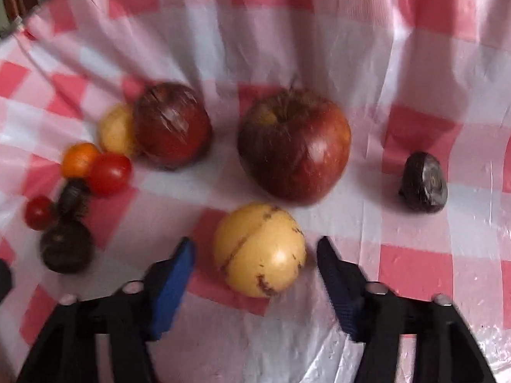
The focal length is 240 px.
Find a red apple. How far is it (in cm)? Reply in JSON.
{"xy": [294, 145], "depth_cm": 10.8}
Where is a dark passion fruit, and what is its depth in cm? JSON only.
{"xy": [424, 182], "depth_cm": 11.8}
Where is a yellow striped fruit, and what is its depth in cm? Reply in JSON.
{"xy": [260, 249], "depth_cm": 8.8}
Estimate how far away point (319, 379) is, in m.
0.08
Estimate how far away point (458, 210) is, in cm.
12.7
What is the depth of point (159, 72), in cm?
16.1
